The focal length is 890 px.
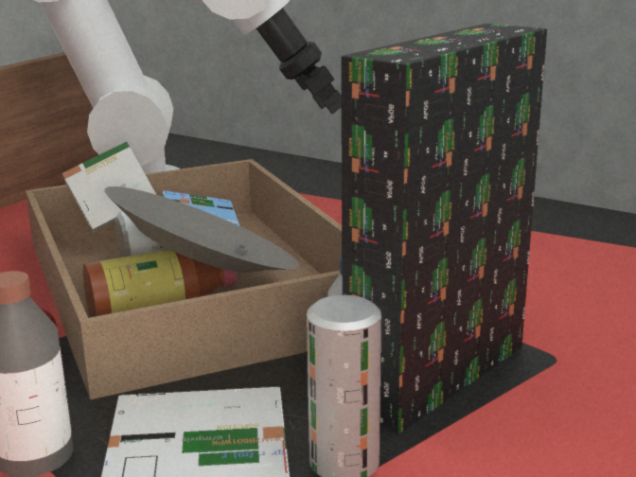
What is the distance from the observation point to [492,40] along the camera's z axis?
2.279 feet

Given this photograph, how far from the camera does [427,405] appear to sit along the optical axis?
2.439 feet

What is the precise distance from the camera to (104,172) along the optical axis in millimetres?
1047

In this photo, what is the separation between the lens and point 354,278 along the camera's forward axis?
27.65 inches

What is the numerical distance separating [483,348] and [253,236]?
0.317 m

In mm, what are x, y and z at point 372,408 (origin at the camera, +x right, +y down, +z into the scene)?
(39, 123, 643)

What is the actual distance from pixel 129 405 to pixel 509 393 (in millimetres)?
329

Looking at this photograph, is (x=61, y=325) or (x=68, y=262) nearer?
(x=61, y=325)

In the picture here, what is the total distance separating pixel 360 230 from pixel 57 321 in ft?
1.297

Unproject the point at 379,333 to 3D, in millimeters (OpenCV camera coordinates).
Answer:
(44, 68, 631)

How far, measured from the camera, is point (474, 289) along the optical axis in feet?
2.483

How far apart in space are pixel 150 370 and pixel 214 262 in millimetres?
123

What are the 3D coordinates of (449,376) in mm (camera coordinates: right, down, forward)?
(111, 117, 760)

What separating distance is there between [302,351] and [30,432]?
280 millimetres

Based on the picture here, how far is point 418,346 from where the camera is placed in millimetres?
711

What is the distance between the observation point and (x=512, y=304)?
2.680 ft

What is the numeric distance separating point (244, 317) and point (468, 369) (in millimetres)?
205

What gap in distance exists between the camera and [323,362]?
62.4 cm

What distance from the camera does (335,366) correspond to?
2.037 feet

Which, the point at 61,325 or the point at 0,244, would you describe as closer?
the point at 61,325
